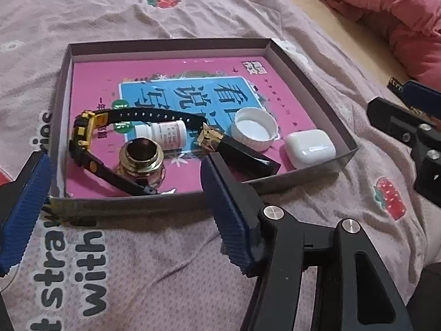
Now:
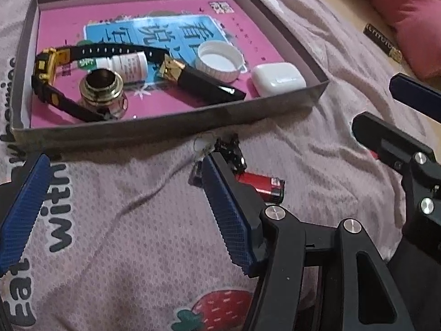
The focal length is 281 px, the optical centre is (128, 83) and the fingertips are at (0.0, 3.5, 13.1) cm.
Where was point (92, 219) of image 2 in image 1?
[127, 287]
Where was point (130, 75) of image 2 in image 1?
[169, 144]
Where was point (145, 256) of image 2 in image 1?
[176, 321]
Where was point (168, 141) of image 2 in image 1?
[203, 210]
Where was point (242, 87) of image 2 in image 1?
[276, 157]
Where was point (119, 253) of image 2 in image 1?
[152, 318]
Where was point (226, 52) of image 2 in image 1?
[261, 119]
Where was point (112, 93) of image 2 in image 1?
[153, 166]
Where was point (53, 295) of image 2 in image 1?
out of view
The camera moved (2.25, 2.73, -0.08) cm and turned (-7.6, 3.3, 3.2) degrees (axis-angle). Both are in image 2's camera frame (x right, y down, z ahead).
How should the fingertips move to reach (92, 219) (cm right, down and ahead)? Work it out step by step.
In image 1: (127, 287)
Lens distortion: too large to triangulate
Depth ≈ 18.6 cm
Right of the camera ≈ -2.6 cm
Down from the camera ≈ 9.9 cm
From the fingertips = (right, down, depth) - fingertips = (-2.6, 9.9, 18.6) - (0.0, 3.5, 13.1) = (-2.6, 6.4, 5.5) cm
Between the fingers? no
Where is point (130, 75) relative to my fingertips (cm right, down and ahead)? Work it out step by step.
In image 1: (169, 144)
Lens distortion: small
Corrected for the turn = (169, 144) rotated by (7.6, -3.3, -3.2) degrees = (154, 104)
Parallax in y = 104 - 75 = 29 px
Pixels from centre = 104 - 83 = 21 px
Depth = (focal length * move down - pixels from centre * move ahead) / parallax = (281 * 2.73 - 21 * (-0.08)) / 29 = (767.13 - (-1.68)) / 29 = 768.81 / 29 = 26.5 cm
Right of the camera = (x - centre x) * depth / focal length = (130 - 128) * 26.5 / 281 = 0.2 cm
Down from the camera = (y - centre y) * depth / focal length = (75 - 83) * 26.5 / 281 = -0.8 cm
From the fingertips = (right, down, depth) - fingertips = (0.2, -0.8, 26.5) - (0.0, 3.5, 13.1) = (0.2, -4.3, 13.4) cm
Between the fingers? no
